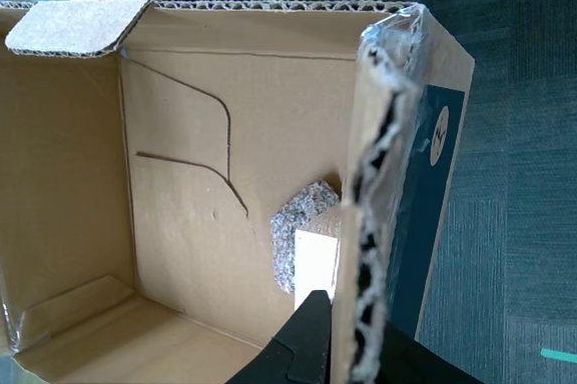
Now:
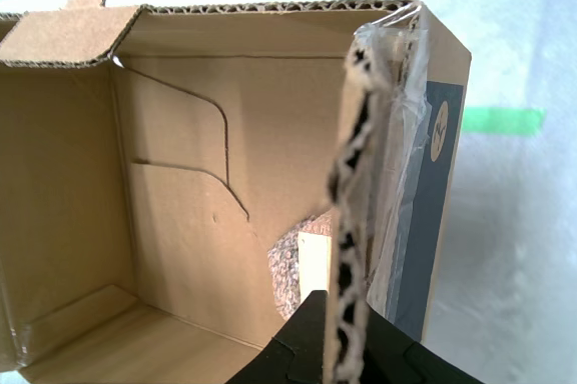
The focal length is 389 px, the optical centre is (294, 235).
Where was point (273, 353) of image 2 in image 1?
on the gripper
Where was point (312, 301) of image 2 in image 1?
on the gripper
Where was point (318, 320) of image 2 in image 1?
on the gripper
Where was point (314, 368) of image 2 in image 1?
on the gripper
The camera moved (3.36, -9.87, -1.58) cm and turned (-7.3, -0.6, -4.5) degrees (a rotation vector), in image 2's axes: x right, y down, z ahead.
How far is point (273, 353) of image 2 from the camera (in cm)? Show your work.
In image 1: it moves with the camera, so can't triangulate
Depth: about 6.7 cm
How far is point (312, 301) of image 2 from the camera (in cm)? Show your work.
In image 1: it moves with the camera, so can't triangulate
Depth: about 9.5 cm
